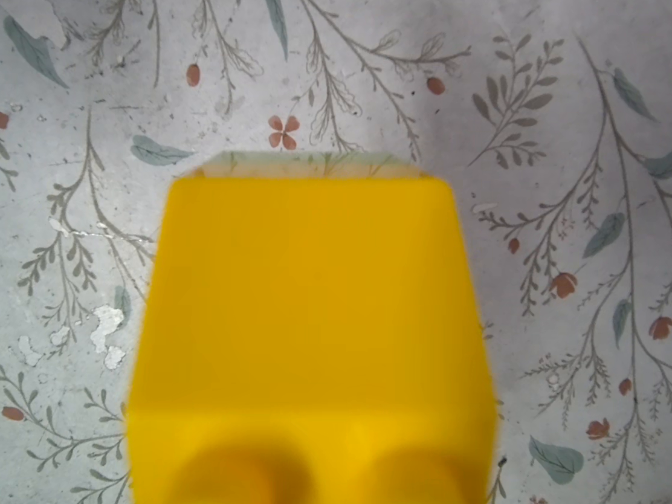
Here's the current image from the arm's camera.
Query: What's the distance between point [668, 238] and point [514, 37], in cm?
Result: 11.1 cm.
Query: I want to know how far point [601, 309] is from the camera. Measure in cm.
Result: 20.3 cm.
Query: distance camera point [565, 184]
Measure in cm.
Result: 18.3 cm.
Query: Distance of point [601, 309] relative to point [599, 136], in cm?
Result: 7.5 cm.
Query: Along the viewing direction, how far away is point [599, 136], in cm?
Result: 17.8 cm.
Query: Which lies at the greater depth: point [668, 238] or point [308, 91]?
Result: Point [668, 238].
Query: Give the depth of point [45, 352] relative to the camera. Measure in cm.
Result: 18.7 cm.
